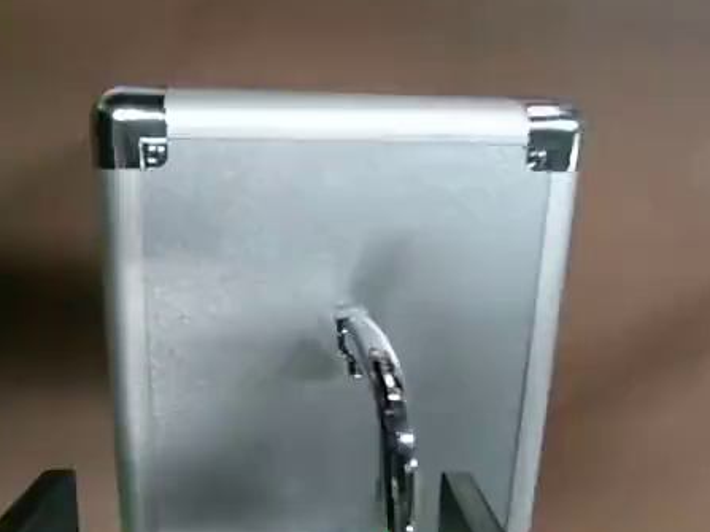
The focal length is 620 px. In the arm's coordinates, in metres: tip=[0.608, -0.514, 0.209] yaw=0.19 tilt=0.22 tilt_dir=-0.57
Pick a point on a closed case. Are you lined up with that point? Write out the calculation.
Closed case: at (245, 369)
Where the gripper would land: (247, 391)
Offset right in the image ~ 0.000 m
Offset up in the image ~ 0.008 m
Image right, in the arm's axes = (cos(yaw), sin(yaw)) = (cos(0.19), sin(0.19)) = (0.982, 0.189)
Image up, in the arm's axes = (-sin(yaw), cos(yaw)) = (-0.189, 0.982)
Move = offset right * image right + offset up * image up = 0.000 * (0.982, 0.189) + 0.008 * (-0.189, 0.982) = (-0.002, 0.008) m
Target = tip + move = (0.608, -0.514) + (-0.002, 0.008) = (0.606, -0.506) m
Distance to move = sqrt((-0.002)**2 + 0.008**2) = 0.008 m
Lined up (within 0.02 m)? 0.008 < 0.02, so yes
